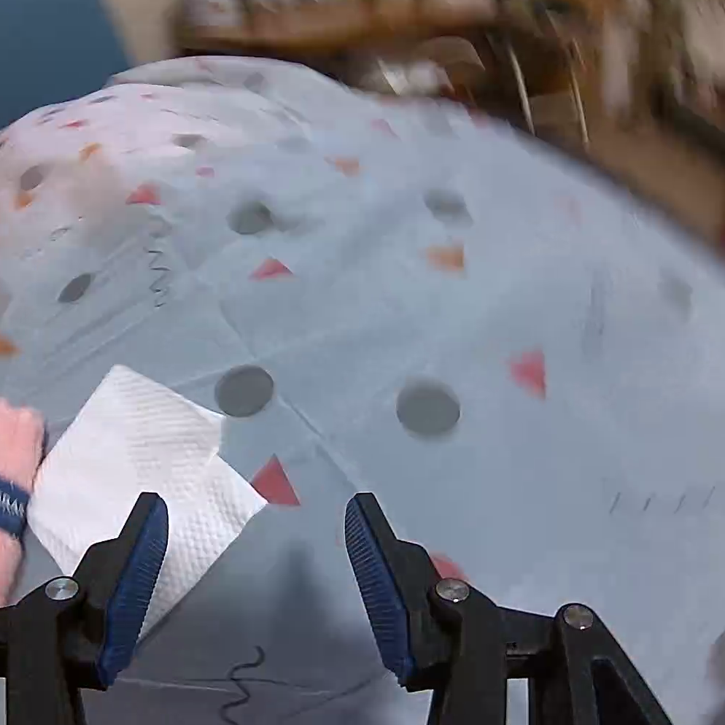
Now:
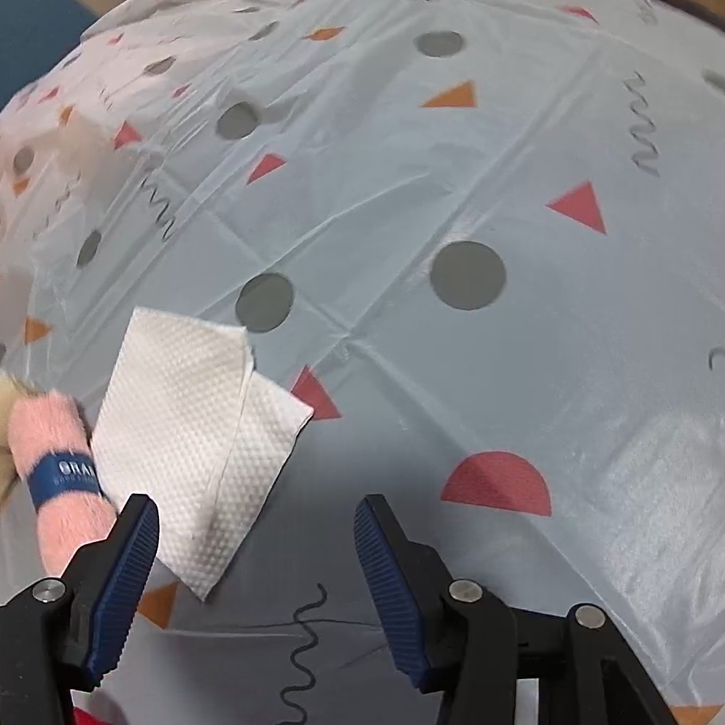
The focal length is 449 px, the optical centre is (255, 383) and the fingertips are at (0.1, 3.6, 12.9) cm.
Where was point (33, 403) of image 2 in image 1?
[2, 417]
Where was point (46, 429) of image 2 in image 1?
[2, 448]
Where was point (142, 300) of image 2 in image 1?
[123, 357]
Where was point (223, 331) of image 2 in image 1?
[200, 411]
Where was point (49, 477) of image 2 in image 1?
out of view
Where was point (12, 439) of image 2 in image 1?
out of view
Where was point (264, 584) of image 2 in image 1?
[199, 642]
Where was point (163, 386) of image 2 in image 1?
[126, 445]
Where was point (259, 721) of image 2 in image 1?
out of view
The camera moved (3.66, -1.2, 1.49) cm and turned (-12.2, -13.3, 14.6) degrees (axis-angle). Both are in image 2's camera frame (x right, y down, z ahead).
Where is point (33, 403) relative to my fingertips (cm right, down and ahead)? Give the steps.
Same point in image 1: (2, 417)
Lens distortion: too large to triangulate
Estimated depth ≈ 22.1 cm
Right of the camera ≈ -12.0 cm
Down from the camera ≈ 1.1 cm
Offset = (right, down, depth) - fingertips = (-12.0, 1.1, 22.1) - (0.1, 3.6, 12.9) = (-12.1, -2.5, 9.2) cm
If I closed now, would that point be between the fingertips? no
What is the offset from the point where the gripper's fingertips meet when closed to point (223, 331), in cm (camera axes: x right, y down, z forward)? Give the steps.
Same point in image 1: (200, 411)
Lens distortion: small
Without the rotation = (200, 411) rotated by (12.2, 13.3, -14.6) degrees = (301, 315)
Parallax in x = 301 - 223 = 78 px
Pixels from centre = 301 - 255 = 46 px
Depth = (focal length × move right - pixels from centre × move ahead) / parallax = (449 × 3.66 - 46 × 1.49) / 78 = (1643.34 - 68.54) / 78 = 1574.8 / 78 = 20.2 cm
Right of the camera = (x - centre x) × depth / focal length = (223 - 255) × 20.2 / 449 = -1.4 cm
Down from the camera = (y - centre y) × depth / focal length = (331 - 383) × 20.2 / 449 = -2.3 cm
Offset = (right, down, depth) - fingertips = (-1.4, -2.3, 20.2) - (0.1, 3.6, 12.9) = (-1.5, -5.9, 7.3) cm
If I closed now, would that point be between the fingertips? no
